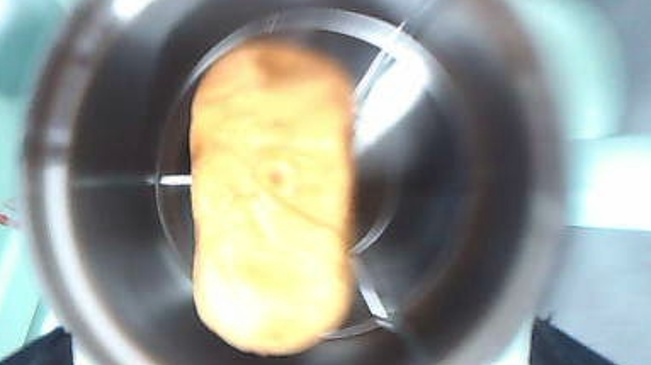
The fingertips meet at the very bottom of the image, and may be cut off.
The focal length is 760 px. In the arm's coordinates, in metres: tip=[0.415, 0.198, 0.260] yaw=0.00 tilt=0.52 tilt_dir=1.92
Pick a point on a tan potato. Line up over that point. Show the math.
Tan potato: at (271, 131)
Where the gripper would land: (374, 307)
Gap right in the picture ≈ -0.026 m
Gap up in the picture ≈ 0.050 m
Picture right, in the arm's axes = (cos(yaw), sin(yaw)) = (cos(0.00), sin(0.00)) = (1.000, 0.000)
Picture up, in the arm's axes = (-sin(yaw), cos(yaw)) = (0.000, 1.000)
Move = gap right × picture right + gap up × picture up = -0.026 × (1.000, 0.000) + 0.050 × (0.000, 1.000) = (-0.026, 0.050) m
Target = tip + move = (0.415, 0.198) + (-0.026, 0.050) = (0.389, 0.248) m
Length of the move = √((-0.026)² + 0.050²) = 0.056 m
Lined up already (within 0.02 m)? 0.056 ≥ 0.02, so no
